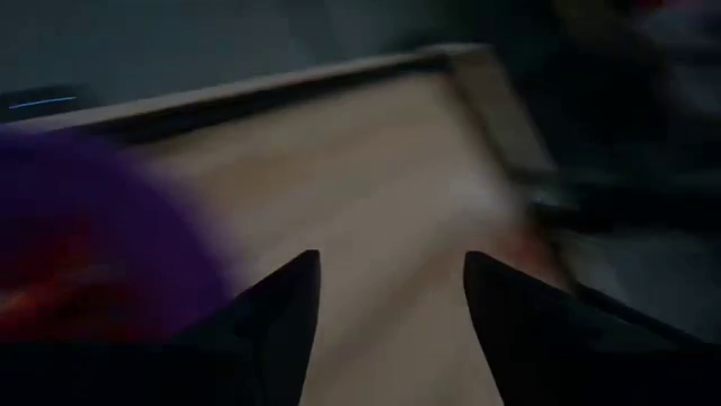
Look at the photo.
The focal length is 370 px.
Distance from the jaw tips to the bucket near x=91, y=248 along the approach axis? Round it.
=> Roughly 10 centimeters ahead of the tips.
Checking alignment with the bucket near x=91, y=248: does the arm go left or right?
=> That's left.
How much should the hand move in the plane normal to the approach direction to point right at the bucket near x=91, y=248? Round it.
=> Shift 17 centimeters left and 4 centimeters down.
